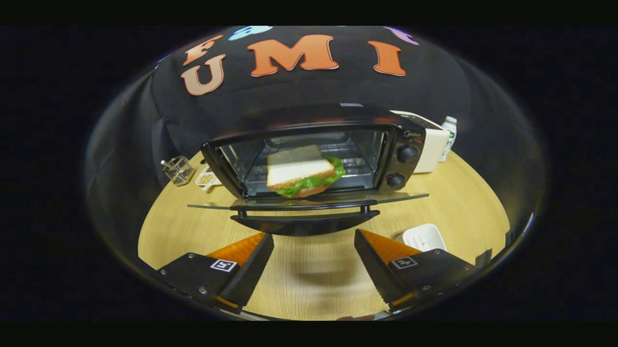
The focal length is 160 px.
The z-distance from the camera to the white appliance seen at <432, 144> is 284 millimetres.
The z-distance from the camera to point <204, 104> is 592 millimetres.
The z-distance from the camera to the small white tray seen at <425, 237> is 195 millimetres.
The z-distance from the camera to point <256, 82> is 535 millimetres.
